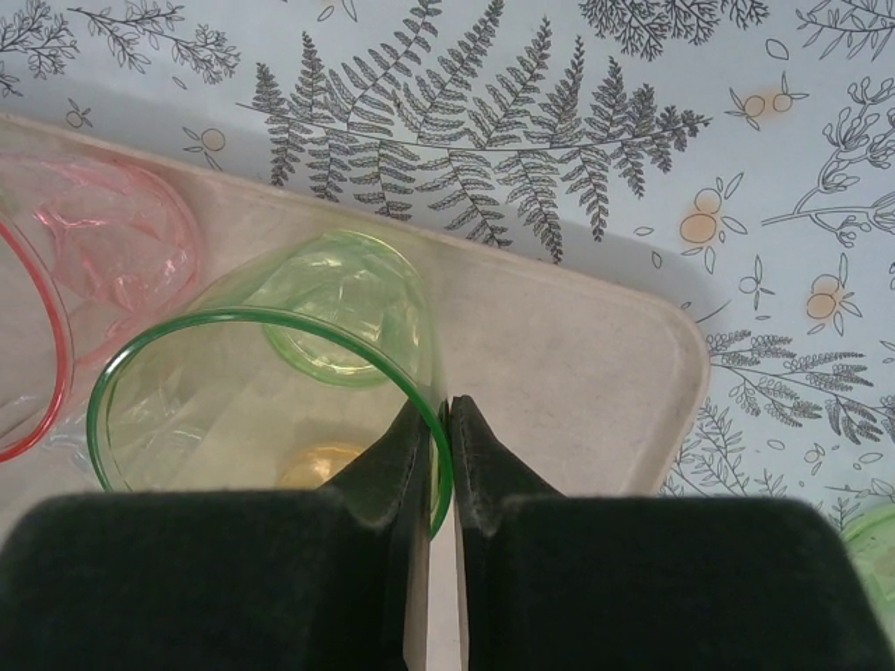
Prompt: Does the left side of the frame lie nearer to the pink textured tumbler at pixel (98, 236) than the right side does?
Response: yes

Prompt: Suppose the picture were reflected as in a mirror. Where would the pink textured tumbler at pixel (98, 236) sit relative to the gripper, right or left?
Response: right

